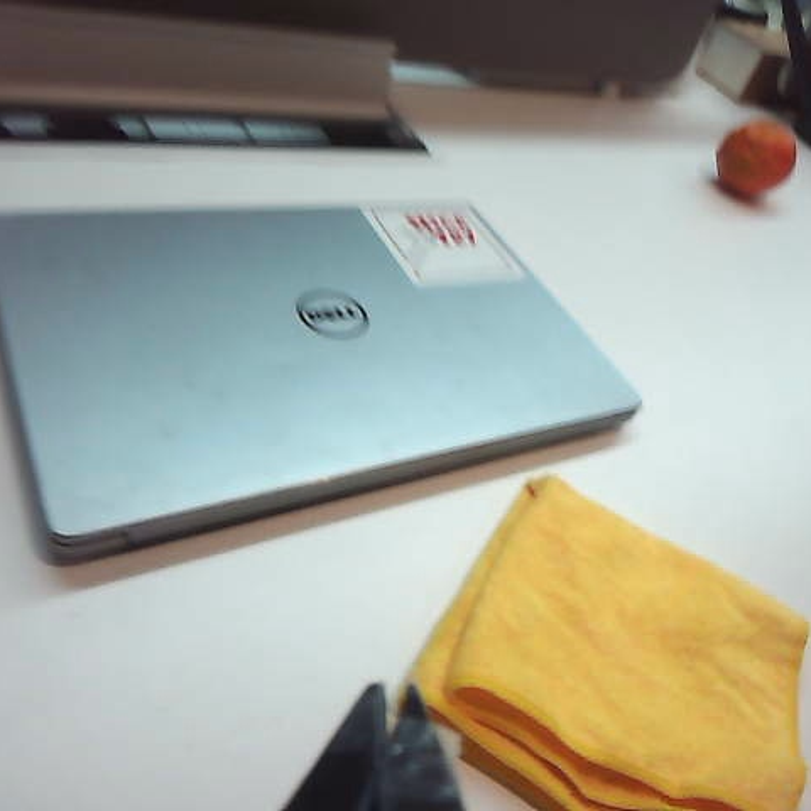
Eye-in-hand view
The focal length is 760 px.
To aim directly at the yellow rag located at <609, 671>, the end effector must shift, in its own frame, down.
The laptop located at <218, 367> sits 0.312 m from the gripper's fingertips.
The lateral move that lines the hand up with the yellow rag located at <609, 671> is 0.068 m to the right.
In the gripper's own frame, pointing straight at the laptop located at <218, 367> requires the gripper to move down.
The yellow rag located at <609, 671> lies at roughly 0.327 m from the camera.
